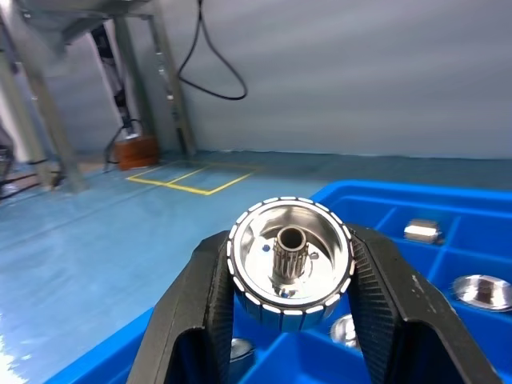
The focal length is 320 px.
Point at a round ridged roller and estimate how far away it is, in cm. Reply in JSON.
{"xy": [290, 262], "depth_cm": 7.8}
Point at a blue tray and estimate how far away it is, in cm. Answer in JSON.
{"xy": [474, 218], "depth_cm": 22.1}
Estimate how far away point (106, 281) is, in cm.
35.7
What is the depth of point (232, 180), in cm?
65.6
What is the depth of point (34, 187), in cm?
79.8
